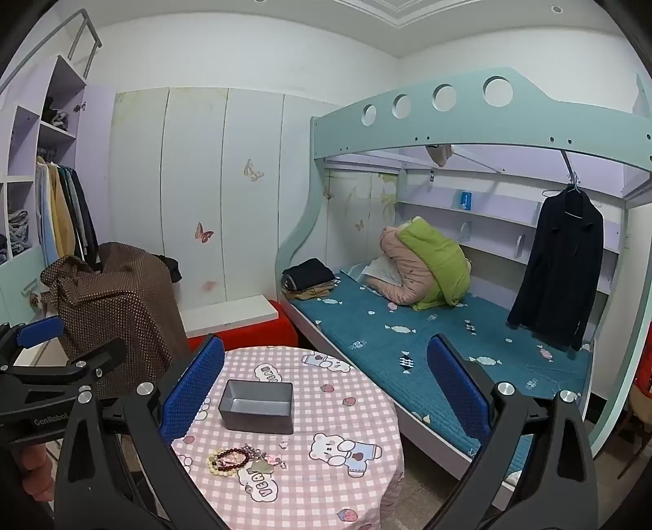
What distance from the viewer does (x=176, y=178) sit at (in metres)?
1.266

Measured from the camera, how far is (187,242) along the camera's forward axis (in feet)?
4.624

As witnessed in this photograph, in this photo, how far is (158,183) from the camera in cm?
121.2

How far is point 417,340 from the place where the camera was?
1190 millimetres

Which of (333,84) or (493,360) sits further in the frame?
(333,84)

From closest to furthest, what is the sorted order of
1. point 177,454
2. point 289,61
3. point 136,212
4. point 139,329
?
point 177,454 < point 139,329 < point 136,212 < point 289,61

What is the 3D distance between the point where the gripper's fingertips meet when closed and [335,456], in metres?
0.398

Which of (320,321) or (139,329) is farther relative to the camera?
(320,321)

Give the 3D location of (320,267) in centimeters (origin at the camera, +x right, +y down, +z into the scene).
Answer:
(-3.2, 1.3, 172.9)

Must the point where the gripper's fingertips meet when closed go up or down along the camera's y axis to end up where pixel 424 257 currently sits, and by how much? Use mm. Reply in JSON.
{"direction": "up", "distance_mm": 83}

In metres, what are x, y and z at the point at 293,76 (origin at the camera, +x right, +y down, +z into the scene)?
(-0.230, -1.355, 1.433)

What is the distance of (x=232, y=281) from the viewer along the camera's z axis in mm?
1633

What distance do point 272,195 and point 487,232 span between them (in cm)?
152.1

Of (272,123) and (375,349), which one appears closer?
(375,349)

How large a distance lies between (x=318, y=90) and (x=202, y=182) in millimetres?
1079

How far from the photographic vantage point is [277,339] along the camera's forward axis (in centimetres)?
151.1

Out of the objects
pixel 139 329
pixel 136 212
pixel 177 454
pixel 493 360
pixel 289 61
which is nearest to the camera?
pixel 177 454

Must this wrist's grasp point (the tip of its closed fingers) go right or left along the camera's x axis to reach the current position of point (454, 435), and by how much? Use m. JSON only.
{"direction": "right", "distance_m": 0.430}

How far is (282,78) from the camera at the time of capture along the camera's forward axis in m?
1.399

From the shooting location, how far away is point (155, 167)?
1173 mm

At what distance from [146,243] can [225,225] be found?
0.539 m

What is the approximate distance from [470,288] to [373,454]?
1.710m

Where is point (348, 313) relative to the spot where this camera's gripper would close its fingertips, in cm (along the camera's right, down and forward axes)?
(13.2, 24.8, 133.7)

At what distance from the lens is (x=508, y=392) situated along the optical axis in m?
0.063

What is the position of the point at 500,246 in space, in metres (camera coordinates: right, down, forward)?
(1.198, -0.132, 1.423)

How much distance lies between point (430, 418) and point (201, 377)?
0.893 m

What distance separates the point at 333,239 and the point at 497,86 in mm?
1787
